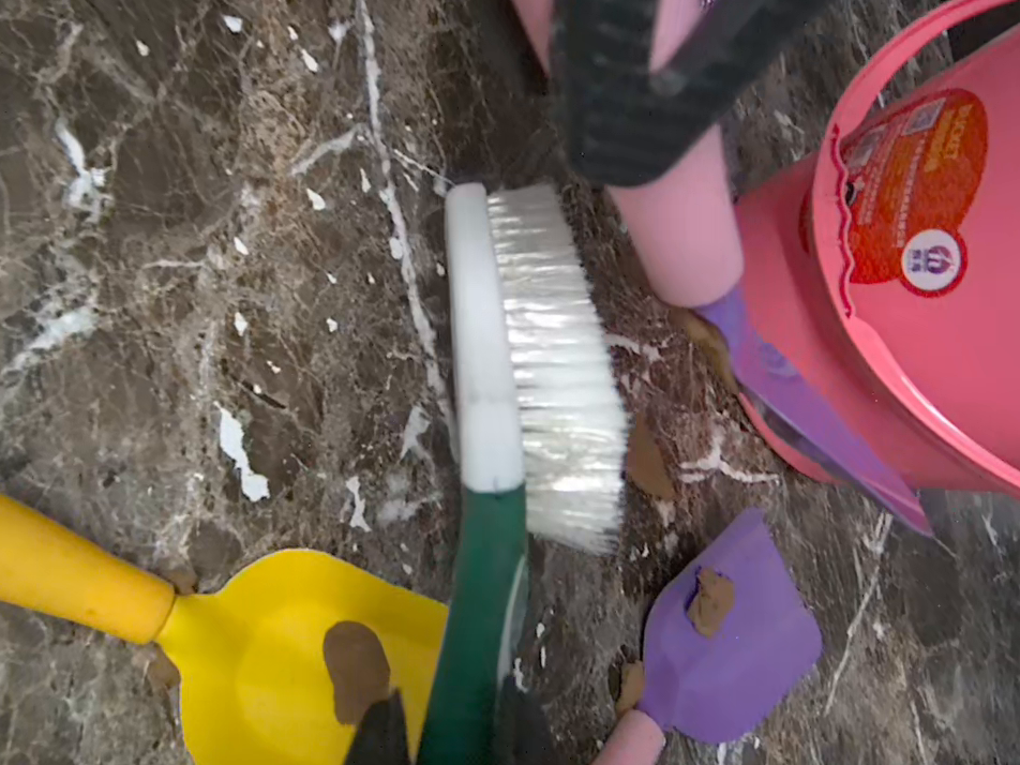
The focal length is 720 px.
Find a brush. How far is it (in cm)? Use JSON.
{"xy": [537, 395], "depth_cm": 12.1}
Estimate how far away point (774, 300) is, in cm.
33.3
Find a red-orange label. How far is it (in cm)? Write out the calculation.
Position in the image: (915, 154)
Endpoints: (914, 98), (914, 291)
Span in the image = 291 - 98 = 193 px
Actual span ~ 8.1 cm
Depth = focal length * actual span / span in the image = 720 * 8.1 / 193 = 30.2 cm
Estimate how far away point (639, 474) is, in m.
0.320
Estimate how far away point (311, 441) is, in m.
0.254
